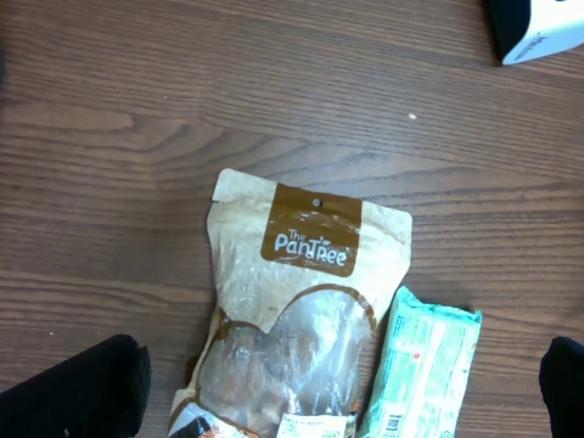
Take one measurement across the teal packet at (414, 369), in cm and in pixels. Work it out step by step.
Real size ≈ 7.2 cm
Endpoints: (381, 361), (466, 383)
Apparent size = sqrt((466 - 381)^2 + (383 - 361)^2) = 88 px
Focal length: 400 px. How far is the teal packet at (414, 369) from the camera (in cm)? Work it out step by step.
Depth = focal length * real size / apparent size = 400 * 7.2 / 88 = 32.7 cm
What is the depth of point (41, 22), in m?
0.28
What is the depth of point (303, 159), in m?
0.31
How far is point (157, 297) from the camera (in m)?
0.29
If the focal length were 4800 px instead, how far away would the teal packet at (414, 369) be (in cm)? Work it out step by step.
Depth = focal length * real size / apparent size = 4800 * 7.2 / 88 = 392.7 cm
